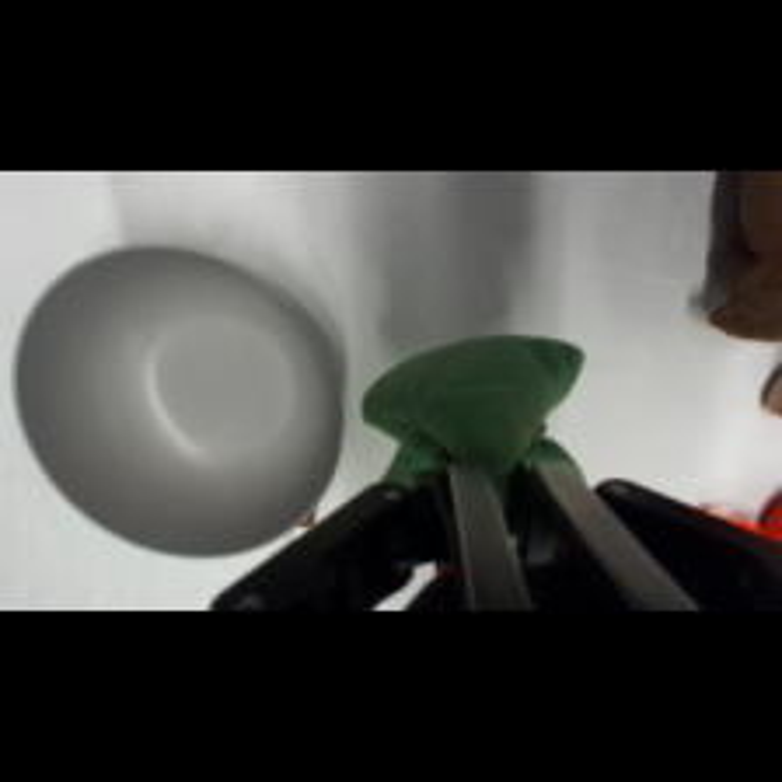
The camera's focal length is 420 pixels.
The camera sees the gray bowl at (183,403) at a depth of 28.3 centimetres.
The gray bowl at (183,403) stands 5.7 centimetres high.
